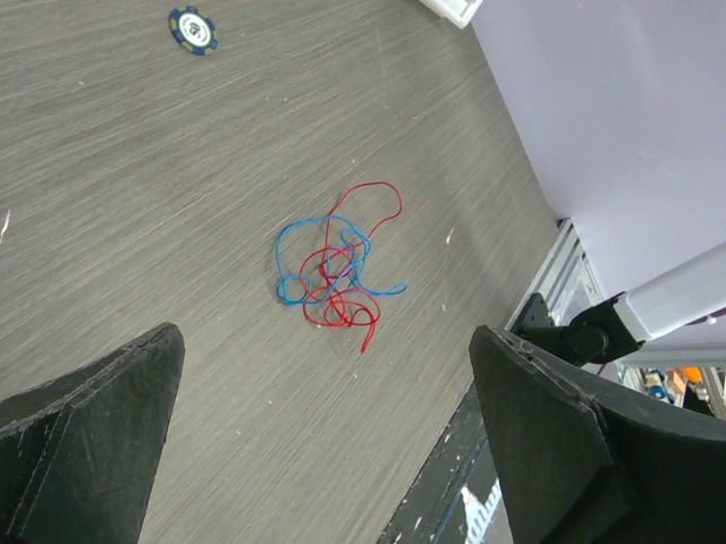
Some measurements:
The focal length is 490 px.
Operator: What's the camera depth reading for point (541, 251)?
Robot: 30.2 inches
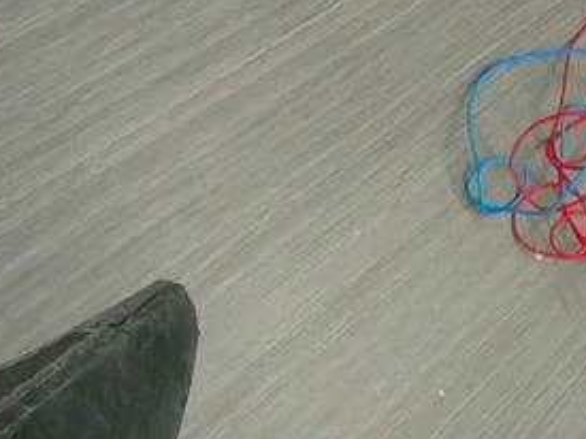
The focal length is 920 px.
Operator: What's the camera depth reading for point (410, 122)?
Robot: 15.3 inches
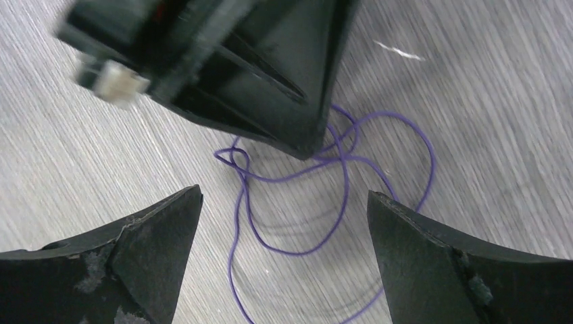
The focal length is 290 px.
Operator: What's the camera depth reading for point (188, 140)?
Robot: 7.0 inches
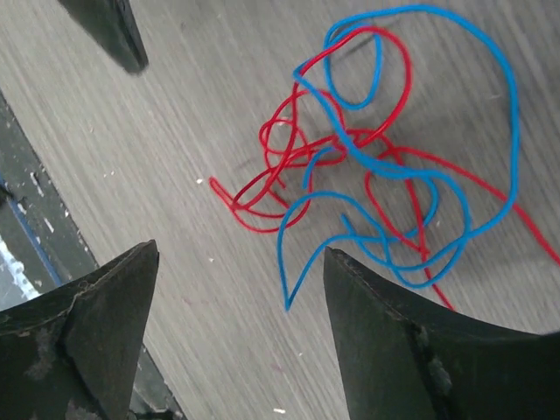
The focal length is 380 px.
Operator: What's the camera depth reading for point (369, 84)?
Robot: 6.3 inches
